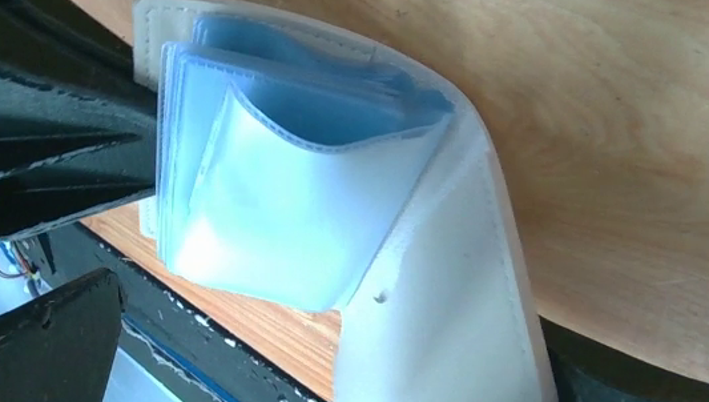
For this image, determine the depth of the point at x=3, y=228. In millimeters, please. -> 150 millimeters
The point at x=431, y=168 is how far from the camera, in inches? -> 5.0 inches
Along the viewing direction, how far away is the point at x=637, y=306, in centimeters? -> 13.8 centimeters
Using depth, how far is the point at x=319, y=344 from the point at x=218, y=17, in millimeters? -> 154 millimeters
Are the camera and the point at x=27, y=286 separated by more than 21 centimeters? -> Yes
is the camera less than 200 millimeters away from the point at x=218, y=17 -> Yes
